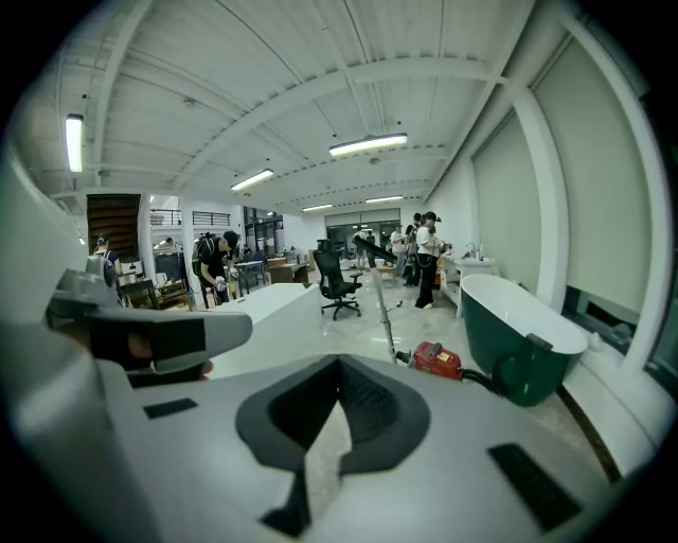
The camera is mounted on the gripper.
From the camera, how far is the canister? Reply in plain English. 73 cm or so.
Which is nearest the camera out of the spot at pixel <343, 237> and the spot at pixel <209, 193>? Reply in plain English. The closer one is the spot at pixel <209, 193>.
